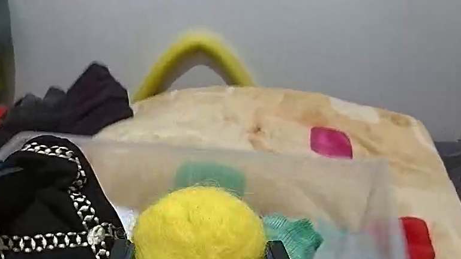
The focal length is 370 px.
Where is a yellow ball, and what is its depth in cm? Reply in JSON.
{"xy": [200, 240], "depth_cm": 10.3}
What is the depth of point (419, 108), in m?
1.39
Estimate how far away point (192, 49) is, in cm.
144.1
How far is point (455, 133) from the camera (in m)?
1.40
